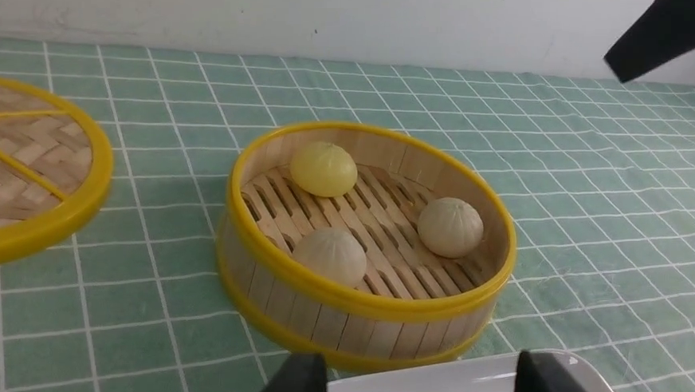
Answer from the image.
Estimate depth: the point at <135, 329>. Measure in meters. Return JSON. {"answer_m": 0.459}
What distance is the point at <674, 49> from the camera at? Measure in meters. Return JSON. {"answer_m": 0.428}
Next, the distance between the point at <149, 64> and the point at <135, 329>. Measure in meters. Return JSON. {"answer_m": 0.366}
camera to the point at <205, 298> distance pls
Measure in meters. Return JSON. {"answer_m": 0.496}
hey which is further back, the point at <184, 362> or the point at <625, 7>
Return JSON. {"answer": "point at <625, 7>"}
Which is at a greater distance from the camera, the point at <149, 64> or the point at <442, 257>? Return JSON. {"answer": "point at <149, 64>"}
